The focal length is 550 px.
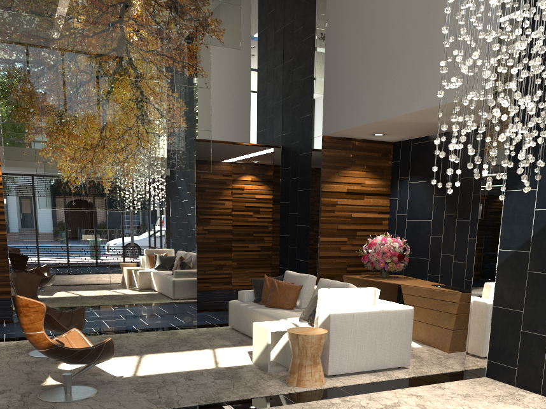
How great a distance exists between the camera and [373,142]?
9006 millimetres

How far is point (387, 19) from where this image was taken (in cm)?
735

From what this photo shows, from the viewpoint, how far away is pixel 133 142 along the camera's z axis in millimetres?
7876

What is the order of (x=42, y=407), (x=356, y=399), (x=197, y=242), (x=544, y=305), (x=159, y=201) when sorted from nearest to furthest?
(x=42, y=407) < (x=356, y=399) < (x=544, y=305) < (x=159, y=201) < (x=197, y=242)

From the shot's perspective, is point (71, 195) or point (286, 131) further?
point (286, 131)

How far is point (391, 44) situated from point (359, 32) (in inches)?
29.9

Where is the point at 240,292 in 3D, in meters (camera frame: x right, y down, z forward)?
(-0.46, 1.22, 7.64)

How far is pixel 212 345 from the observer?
665 cm

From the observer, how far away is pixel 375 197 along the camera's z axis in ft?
29.6

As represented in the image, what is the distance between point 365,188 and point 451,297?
2788 mm

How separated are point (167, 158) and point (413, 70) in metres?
3.44

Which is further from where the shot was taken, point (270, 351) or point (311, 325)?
point (311, 325)

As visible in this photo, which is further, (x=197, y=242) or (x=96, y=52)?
(x=197, y=242)

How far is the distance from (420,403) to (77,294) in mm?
5747

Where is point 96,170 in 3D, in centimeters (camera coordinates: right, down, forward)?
(-235, -42, 764)

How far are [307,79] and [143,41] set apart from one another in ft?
8.27

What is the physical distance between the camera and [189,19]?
27.1 feet

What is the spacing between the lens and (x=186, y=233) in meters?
9.10

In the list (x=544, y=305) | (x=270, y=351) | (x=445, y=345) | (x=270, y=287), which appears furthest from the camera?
(x=270, y=287)

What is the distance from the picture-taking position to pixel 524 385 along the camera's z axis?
4963 mm

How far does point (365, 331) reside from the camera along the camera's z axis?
540 cm

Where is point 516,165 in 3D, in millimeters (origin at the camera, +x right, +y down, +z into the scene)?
(2273, -344, 5355)

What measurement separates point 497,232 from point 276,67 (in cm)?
547
